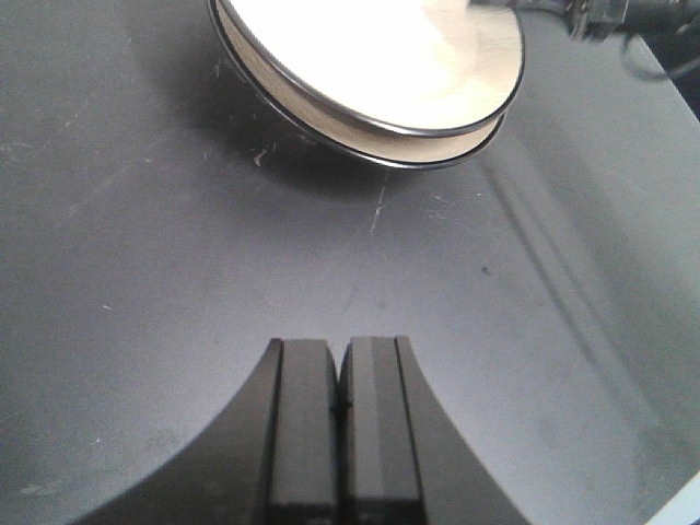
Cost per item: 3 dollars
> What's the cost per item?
3 dollars
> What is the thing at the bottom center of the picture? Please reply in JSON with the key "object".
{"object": "robot gripper"}
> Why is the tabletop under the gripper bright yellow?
It isn't yellow; the surface is dark grey.
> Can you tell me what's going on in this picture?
A robot gripper points across a scuffed dark surface toward a stack of round, cream-colored, plate-like items with dark rims, with a dark mechanical-looking object near the top right.
> What's the camera's distance to the top plate at (383, 56) in cm?
The range from the camera to the top plate at (383, 56) is 36.7cm.
